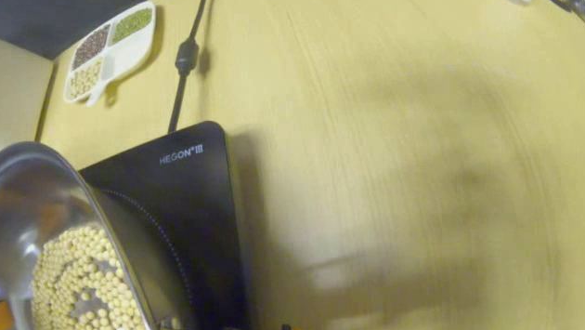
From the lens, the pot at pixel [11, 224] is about 0.18 m away.
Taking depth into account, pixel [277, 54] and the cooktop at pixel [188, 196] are 0.13 m apart.
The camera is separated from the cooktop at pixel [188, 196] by 0.15 m.
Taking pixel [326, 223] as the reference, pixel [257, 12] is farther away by 0.06 m.
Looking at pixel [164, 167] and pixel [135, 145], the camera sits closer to pixel [164, 167].
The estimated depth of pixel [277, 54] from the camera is 0.20 m.
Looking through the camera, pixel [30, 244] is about 0.19 m away.
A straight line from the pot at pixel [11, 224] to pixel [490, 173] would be 0.38 m long.
